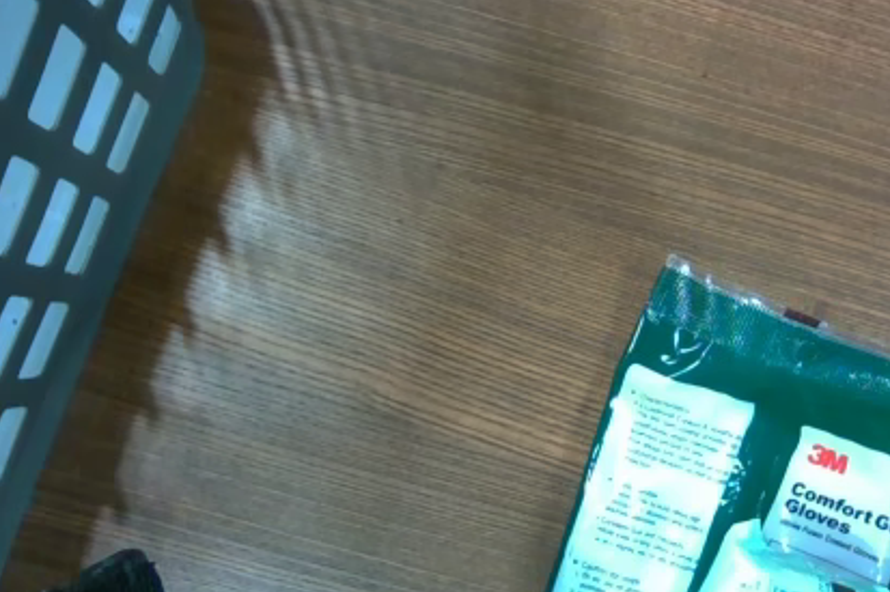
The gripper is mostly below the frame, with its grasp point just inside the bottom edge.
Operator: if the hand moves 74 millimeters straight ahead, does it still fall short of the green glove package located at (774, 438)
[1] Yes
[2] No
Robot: 1
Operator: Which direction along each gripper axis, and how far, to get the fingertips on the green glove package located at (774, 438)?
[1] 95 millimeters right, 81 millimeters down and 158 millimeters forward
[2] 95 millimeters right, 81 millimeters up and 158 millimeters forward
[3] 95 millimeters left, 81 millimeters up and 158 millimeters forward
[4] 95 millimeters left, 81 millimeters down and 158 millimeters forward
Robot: 1
